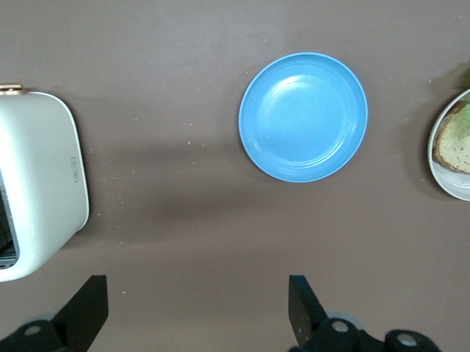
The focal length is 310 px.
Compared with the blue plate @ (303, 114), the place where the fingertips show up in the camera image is lower.
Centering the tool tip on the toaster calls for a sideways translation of 21.0 cm left.
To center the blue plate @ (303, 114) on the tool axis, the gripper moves 14.4 cm right and 11.3 cm up.
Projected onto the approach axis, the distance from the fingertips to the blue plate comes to 33.1 cm.
